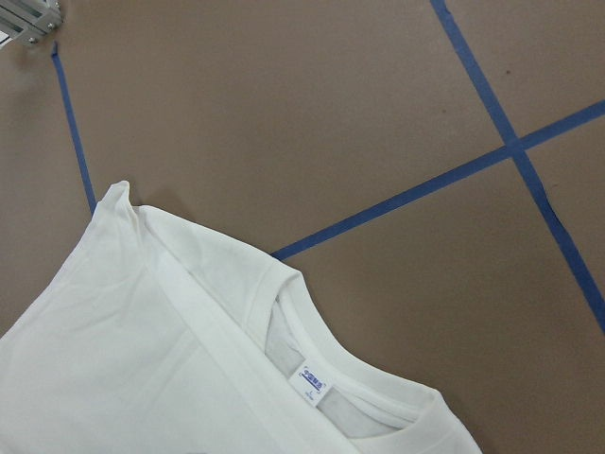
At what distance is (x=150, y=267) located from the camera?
430 mm

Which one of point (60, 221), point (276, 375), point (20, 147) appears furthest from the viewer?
point (20, 147)

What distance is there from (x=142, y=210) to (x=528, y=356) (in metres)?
0.366

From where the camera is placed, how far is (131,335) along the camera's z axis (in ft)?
1.398

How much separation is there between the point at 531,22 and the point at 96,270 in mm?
455

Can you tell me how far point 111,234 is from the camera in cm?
45.2

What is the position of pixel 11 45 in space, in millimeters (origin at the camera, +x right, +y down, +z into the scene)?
(-372, -229, 553)

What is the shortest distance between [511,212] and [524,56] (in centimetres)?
12.2

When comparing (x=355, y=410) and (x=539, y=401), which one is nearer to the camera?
(x=539, y=401)

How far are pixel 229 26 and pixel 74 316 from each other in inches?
13.23

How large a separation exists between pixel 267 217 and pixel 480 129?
191 millimetres

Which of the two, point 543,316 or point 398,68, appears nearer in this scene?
point 543,316

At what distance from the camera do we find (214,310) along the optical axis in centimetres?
39.7

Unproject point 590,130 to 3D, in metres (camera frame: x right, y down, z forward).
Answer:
(0.206, -0.069, 0.313)

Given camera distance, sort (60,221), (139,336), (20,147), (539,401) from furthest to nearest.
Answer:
(20,147), (60,221), (139,336), (539,401)

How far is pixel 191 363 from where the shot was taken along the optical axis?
1.305 feet

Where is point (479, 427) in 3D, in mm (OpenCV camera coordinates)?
(126, 145, 312)

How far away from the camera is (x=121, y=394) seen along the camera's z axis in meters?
0.420

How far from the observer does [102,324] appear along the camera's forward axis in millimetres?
440

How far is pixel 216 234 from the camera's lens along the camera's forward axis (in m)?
0.408

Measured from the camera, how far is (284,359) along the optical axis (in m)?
0.367

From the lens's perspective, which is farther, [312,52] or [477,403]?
[312,52]

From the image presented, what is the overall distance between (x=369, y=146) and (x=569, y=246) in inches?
6.58
